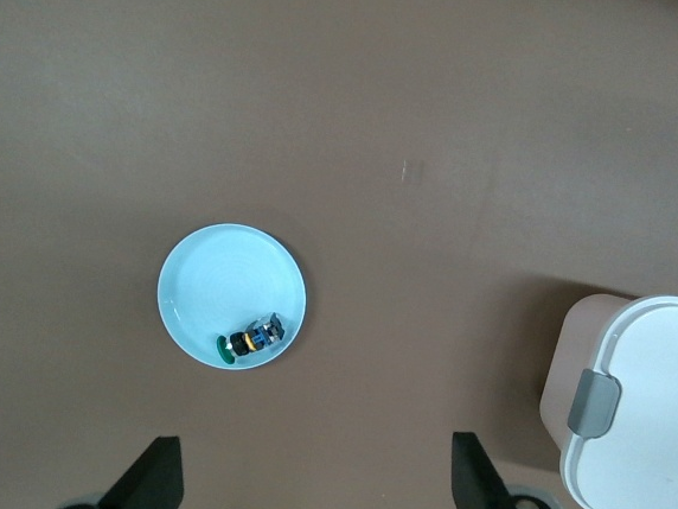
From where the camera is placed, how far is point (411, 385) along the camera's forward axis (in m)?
0.596

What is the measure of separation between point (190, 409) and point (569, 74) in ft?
2.098

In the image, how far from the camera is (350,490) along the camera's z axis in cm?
61.5

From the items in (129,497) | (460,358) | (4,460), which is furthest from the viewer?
(4,460)

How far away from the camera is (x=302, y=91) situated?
1.838 feet

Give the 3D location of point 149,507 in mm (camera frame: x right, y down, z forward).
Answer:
(-52, 70, 125)

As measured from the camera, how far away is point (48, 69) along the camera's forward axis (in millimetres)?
569

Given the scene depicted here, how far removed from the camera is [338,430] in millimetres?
606

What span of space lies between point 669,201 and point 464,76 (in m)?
0.298

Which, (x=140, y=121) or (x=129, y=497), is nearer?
(x=129, y=497)

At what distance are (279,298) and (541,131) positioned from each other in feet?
1.257

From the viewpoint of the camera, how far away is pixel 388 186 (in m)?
0.569

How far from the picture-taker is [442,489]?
0.610 m

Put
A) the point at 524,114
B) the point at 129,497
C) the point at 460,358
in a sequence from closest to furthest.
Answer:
the point at 129,497 → the point at 524,114 → the point at 460,358

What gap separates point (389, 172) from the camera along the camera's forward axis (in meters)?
0.567

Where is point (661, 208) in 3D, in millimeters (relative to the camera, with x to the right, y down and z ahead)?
(401, -57, 559)

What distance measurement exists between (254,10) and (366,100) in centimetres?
16.9

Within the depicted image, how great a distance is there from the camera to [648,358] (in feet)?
1.386

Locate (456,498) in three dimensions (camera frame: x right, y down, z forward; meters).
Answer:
(0.037, 0.077, 0.141)

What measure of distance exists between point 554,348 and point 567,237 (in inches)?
5.64

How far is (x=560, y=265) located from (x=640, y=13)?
307 mm

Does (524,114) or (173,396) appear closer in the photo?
(524,114)

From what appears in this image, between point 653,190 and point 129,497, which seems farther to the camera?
point 653,190
